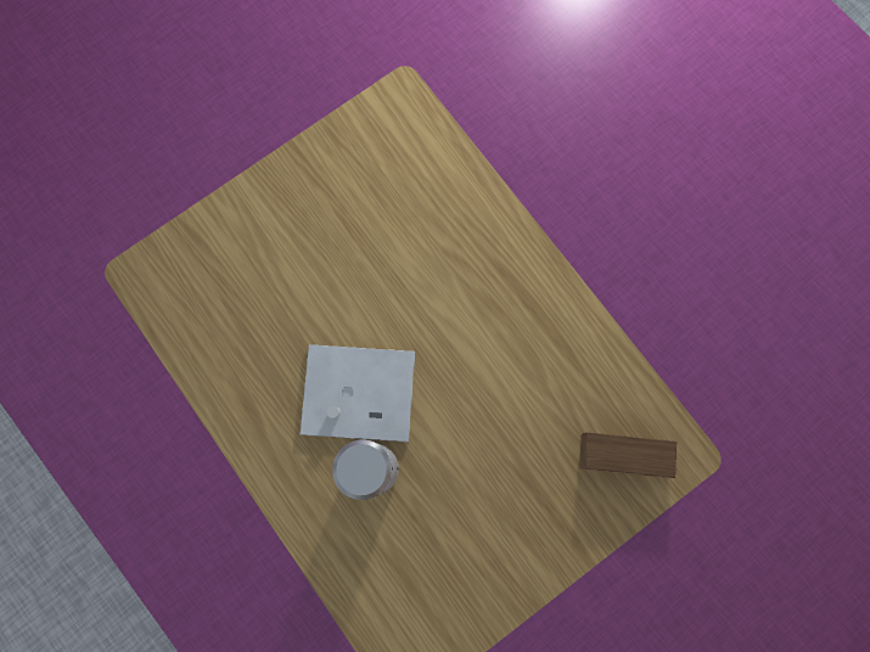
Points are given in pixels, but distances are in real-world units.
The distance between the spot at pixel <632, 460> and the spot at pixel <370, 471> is 27.8 cm.
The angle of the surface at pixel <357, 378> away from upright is 90 deg.
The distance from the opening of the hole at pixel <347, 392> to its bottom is 0.3 cm.
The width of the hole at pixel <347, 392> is 1.3 cm.
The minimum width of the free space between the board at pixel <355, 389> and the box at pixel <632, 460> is 18.4 cm.
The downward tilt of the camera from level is 79 deg.
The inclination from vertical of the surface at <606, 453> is 90 deg.
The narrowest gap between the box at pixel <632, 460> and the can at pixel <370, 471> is 19.2 cm.
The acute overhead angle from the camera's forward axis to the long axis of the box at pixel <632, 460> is 83 deg.
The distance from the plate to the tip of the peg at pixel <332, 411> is 1.5 cm.
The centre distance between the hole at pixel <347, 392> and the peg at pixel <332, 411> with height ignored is 2.6 cm.
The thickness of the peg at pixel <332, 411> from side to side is 1.3 cm.
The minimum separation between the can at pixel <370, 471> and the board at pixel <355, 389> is 0.5 cm.
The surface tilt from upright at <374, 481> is 89 deg.
